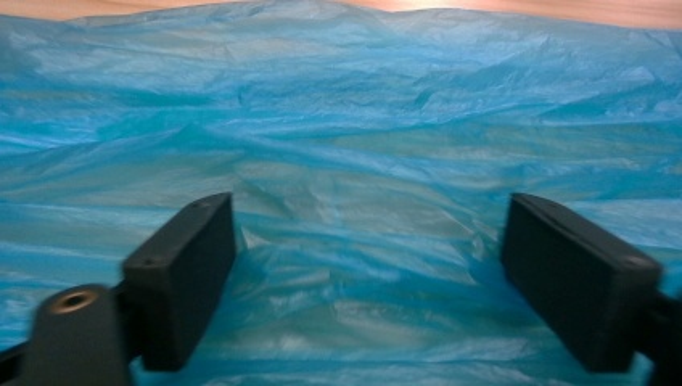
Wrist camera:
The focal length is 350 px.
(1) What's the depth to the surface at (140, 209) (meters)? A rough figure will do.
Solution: ~0.11m
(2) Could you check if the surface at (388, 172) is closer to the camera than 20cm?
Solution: Yes
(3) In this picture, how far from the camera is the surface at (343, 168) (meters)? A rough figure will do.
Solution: ~0.12m
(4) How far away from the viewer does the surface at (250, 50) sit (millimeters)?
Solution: ~157mm
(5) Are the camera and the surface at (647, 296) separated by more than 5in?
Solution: No
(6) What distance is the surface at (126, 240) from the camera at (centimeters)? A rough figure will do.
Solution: ~10cm
